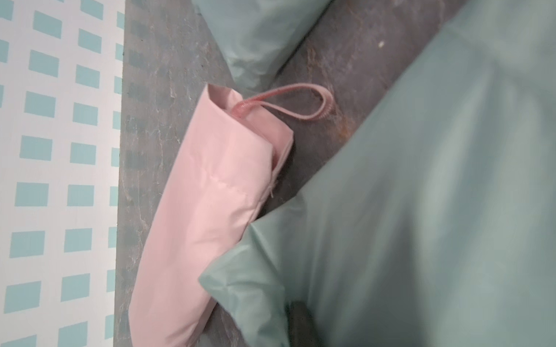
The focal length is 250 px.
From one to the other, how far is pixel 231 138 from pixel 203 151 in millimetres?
18

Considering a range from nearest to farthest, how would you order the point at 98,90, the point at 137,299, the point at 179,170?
the point at 179,170 → the point at 137,299 → the point at 98,90

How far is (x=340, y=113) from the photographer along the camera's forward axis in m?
0.12

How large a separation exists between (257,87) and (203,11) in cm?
4.5

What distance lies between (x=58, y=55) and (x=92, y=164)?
0.539 ft

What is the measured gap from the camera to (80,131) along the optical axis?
395 millimetres

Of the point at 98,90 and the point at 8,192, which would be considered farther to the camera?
the point at 98,90

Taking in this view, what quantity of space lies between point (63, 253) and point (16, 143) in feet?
0.49

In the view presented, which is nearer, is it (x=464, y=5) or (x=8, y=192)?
(x=464, y=5)

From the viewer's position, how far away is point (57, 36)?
0.40 m

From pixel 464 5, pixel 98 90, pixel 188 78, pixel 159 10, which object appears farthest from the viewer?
pixel 98 90

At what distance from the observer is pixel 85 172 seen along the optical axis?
388mm

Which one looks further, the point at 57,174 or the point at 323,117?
the point at 57,174

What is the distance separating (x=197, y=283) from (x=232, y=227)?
0.04 m

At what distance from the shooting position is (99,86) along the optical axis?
42.6 centimetres

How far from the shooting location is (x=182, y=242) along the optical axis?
0.13 metres

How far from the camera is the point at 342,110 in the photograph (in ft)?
0.38

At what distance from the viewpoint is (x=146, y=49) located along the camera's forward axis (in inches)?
13.05

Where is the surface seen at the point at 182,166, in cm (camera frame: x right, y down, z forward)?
(-4.9, -0.3, 13.1)

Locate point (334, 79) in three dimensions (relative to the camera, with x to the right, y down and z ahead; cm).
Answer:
(2.8, -4.2, 12.0)

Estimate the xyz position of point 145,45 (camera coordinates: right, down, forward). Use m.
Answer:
(-0.174, -0.157, 0.336)

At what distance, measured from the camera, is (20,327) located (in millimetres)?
309

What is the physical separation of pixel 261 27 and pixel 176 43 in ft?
0.60
